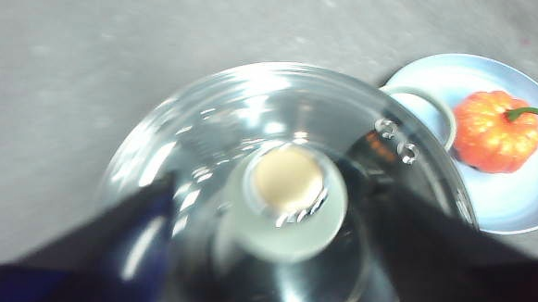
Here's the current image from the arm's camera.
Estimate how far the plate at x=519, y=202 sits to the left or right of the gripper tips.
right 0.239 m
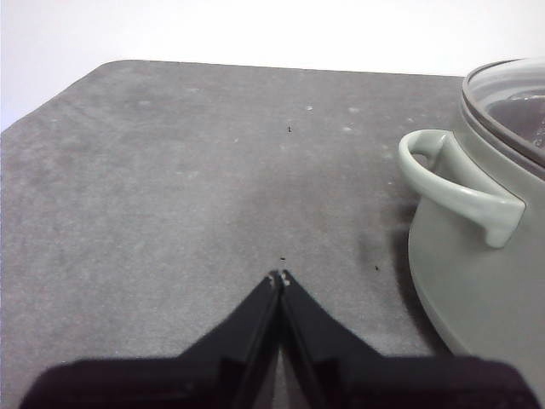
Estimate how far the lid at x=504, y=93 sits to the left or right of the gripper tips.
right 0.150 m
